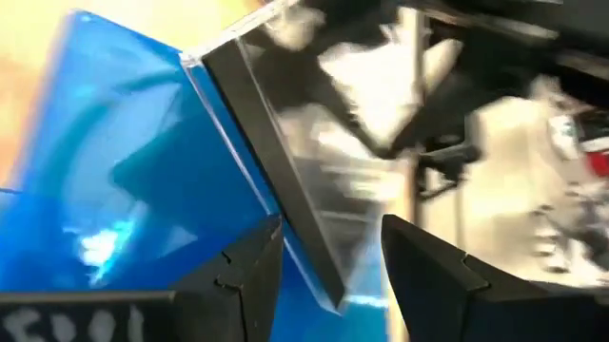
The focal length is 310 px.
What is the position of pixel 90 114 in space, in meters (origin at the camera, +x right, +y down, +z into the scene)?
(-0.092, -0.025, 0.130)

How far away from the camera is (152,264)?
12.8cm

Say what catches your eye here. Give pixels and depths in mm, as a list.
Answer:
- blue case (113, 171): 129 mm

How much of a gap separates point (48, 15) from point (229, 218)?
0.117 meters

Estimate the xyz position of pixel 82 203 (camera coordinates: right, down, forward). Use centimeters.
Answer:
(-8.8, 1.2, 12.0)

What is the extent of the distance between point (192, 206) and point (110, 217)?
3.3 cm

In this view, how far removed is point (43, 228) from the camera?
11.1 cm

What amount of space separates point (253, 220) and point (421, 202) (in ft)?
0.546

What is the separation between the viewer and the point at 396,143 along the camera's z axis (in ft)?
0.525

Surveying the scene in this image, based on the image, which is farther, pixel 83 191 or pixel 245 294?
pixel 83 191

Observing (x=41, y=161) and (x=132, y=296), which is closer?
(x=132, y=296)

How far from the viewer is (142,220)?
13.0 centimetres

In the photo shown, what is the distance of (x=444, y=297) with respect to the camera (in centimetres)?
6.7

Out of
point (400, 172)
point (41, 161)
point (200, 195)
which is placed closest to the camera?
point (41, 161)

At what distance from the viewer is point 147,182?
0.135 meters

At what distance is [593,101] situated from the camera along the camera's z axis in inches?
5.38

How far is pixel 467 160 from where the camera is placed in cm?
24.6

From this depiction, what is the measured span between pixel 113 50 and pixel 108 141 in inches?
1.76
